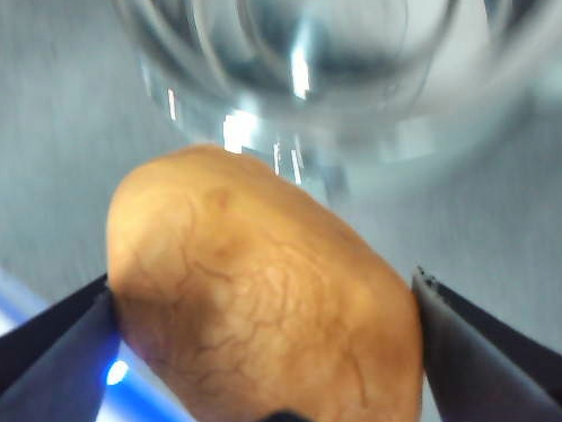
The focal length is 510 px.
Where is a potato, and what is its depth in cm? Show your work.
Position in the image: (254, 301)
Edge pixels: (181, 399), (347, 226)
Size in pixels = sqrt((347 - 181)^2 + (399 - 226)^2) = 240 px
Real size: about 5.0 cm
Depth = focal length * real size / size in pixels = 510 * 5.0 / 240 = 10.6 cm
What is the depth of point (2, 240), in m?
0.372
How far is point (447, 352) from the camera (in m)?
0.110
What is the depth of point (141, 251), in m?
0.104
